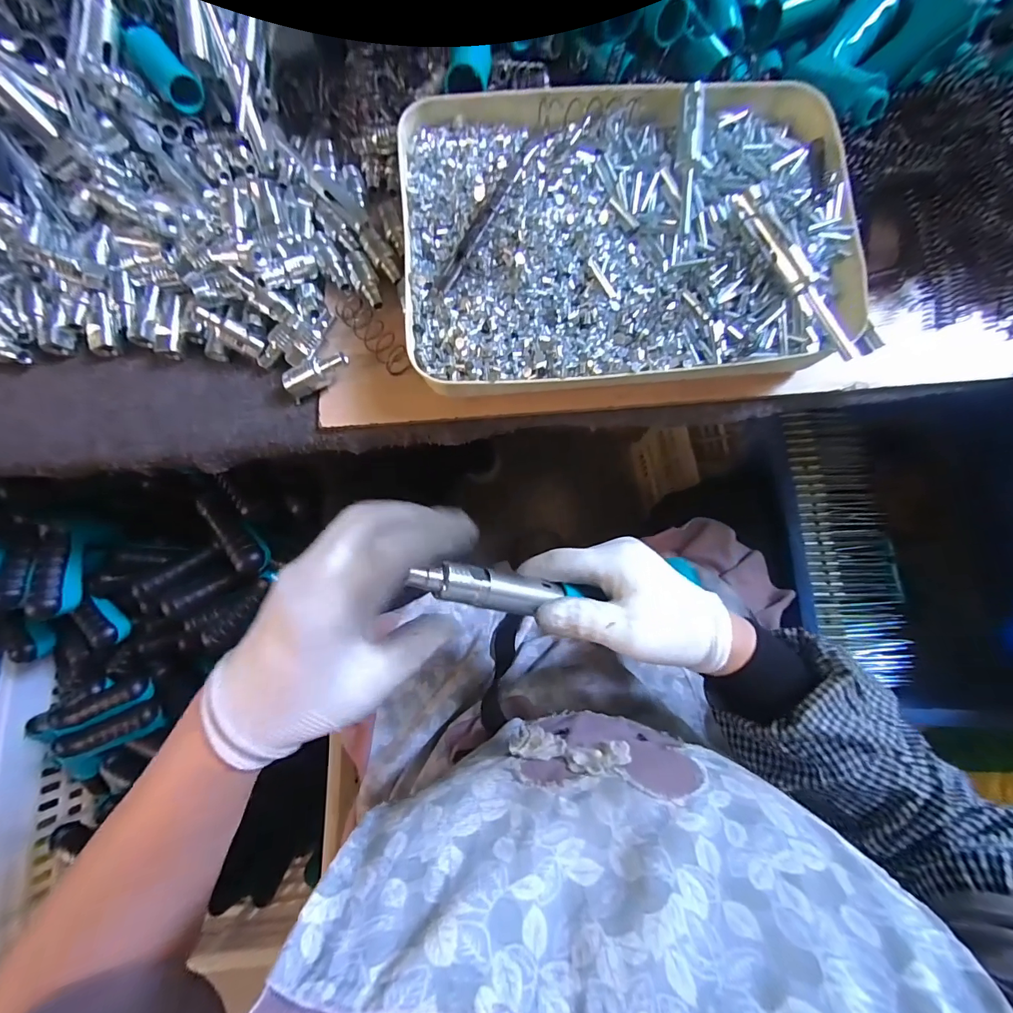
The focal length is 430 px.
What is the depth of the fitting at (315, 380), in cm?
34.0
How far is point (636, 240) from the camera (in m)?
0.295
